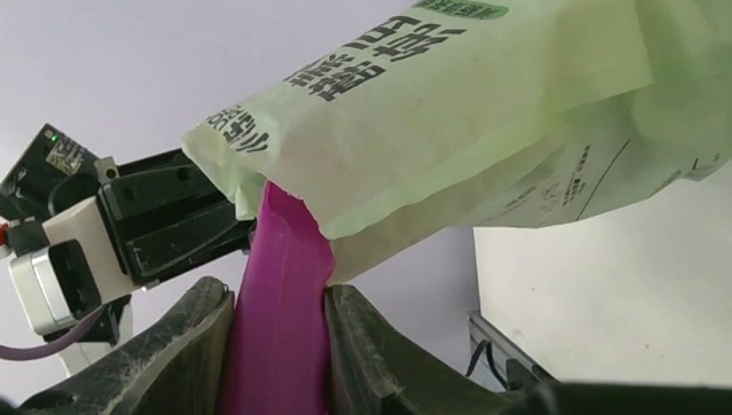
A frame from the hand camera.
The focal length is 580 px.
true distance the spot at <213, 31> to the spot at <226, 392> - 821 millimeters.
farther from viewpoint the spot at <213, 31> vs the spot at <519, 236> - The spot at <213, 31>.
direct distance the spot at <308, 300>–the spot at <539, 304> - 516 millimeters.
